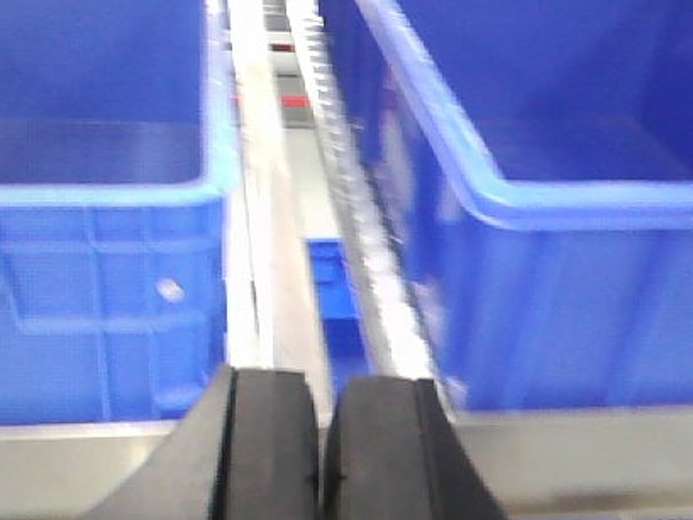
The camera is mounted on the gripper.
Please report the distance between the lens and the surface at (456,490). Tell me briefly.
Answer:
About 3.8 inches from the camera.
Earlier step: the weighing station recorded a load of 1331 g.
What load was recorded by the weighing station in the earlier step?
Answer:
The weighing station recorded a load of 1331 g.
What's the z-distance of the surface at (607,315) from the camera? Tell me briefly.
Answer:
19.2 inches or so.
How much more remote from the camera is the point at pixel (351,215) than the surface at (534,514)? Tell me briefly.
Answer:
6.1 inches.
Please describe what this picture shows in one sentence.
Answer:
A dark two-fingered gripper points towards a metal rack or shelf that holds open blue plastic bins on either side of metal rails, with another blue object visible lower down between the rails.
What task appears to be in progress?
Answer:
Possibly picking from or placing into bins
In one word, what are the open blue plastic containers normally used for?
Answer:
Storage
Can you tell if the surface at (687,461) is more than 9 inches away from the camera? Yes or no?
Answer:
yes
